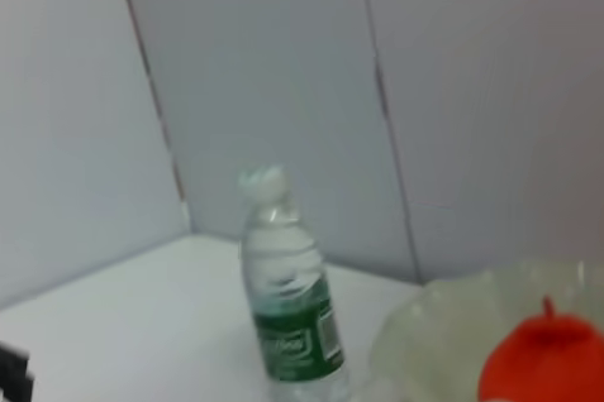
Is the bottle cap located at [265, 185] more than 0.68 in wide, edge to edge? (Y/N)

Y.

Please tell me the depth of the bottle cap located at [265, 185] as seen from the camera. Answer in inches. Roughly is fine.

20

